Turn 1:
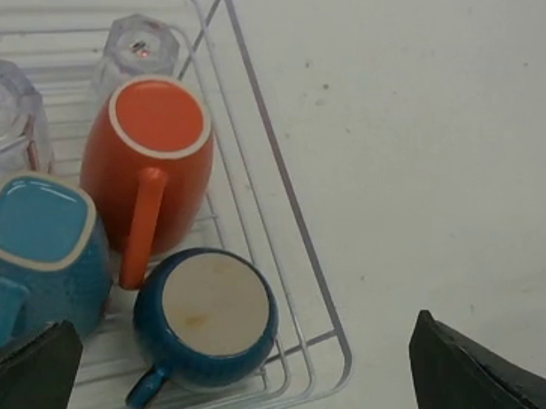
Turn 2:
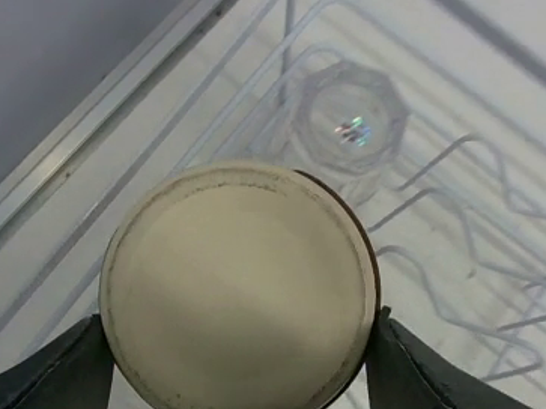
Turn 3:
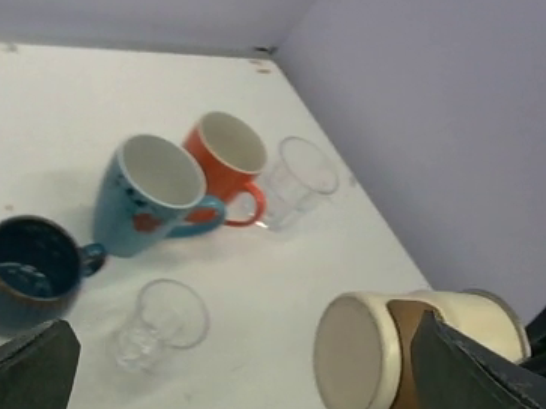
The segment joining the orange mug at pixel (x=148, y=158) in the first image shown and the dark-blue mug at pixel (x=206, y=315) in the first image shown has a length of 9.2 centimetres.
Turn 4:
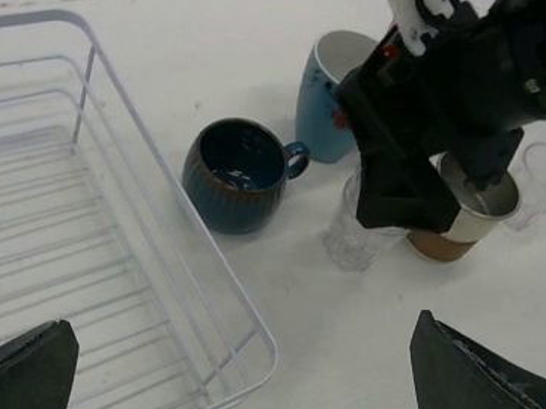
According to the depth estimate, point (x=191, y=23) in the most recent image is 63.9 centimetres from the camera.
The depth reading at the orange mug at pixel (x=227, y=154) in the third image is 61.6 centimetres.
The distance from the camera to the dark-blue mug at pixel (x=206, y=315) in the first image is 32.6 centimetres.
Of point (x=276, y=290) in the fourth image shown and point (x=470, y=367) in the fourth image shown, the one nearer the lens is point (x=470, y=367) in the fourth image shown.
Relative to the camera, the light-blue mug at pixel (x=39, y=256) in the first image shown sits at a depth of 27.6 centimetres.
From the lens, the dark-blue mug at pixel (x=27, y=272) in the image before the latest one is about 46.5 centimetres away.
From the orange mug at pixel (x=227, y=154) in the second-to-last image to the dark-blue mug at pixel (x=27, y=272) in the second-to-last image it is 23.8 centimetres.
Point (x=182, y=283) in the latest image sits 45.6 centimetres from the camera.
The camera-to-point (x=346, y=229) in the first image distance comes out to 48.3 centimetres.
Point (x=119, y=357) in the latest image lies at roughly 40.7 centimetres from the camera.
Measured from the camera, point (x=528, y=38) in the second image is 37.5 centimetres away.
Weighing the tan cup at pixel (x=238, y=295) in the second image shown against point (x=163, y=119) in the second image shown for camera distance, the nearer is the tan cup at pixel (x=238, y=295) in the second image shown.
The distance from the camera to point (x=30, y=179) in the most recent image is 47.5 centimetres.
